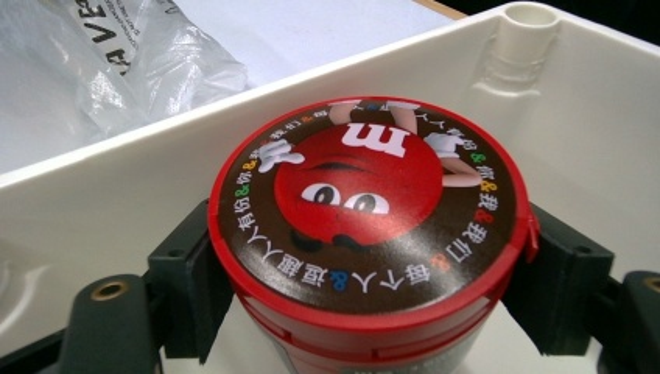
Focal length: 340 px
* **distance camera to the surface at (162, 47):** 179mm.
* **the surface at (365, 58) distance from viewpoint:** 100mm.
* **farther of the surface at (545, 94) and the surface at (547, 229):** The surface at (545, 94).
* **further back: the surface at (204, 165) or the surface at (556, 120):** The surface at (556, 120).
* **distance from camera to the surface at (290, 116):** 78mm.
